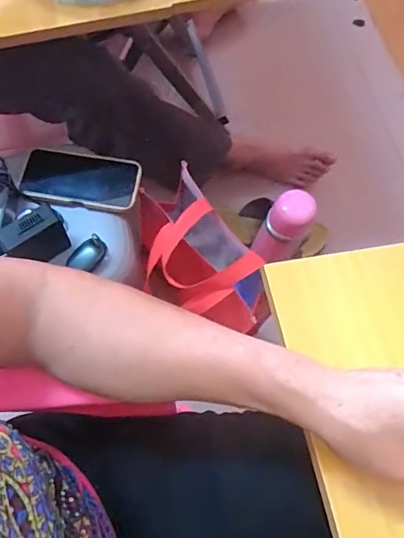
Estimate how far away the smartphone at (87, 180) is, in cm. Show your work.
Opposite edges: (22, 172), (138, 190)
True size across the line of sight: about 16.5 cm
Size in pixels = sqrt((138 - 22)^2 + (190 - 172)^2) = 117 px
Focal length: about 460 px
Distance = focal length * true size / size in pixels = 460 * 16.5 / 117 = 64.9 cm
